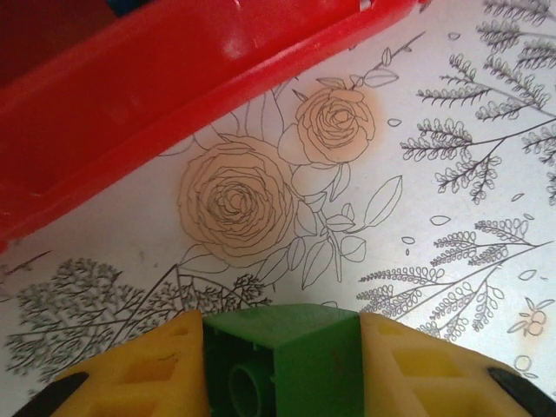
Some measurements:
| further back: the spot at pixel (322, 291) or the spot at pixel (34, 168) | the spot at pixel (322, 291) |
| farther object (the spot at pixel (296, 128) | the spot at pixel (159, 23)) | the spot at pixel (296, 128) |
| more distant of the green lego near (282, 360) / the spot at pixel (79, 324) | the spot at pixel (79, 324) |
| direct distance the green lego near (282, 360)–the spot at pixel (159, 23) | 7.3 cm |
| the spot at pixel (199, 119) range from camera | 8.3 cm |
| Euclidean distance the spot at pixel (79, 324) to the spot at pixel (34, 168) | 6.0 cm |
| distance from camera to the spot at pixel (228, 385) | 7.9 cm |
| distance between the spot at pixel (296, 128) and the spot at pixel (228, 385) | 7.9 cm |
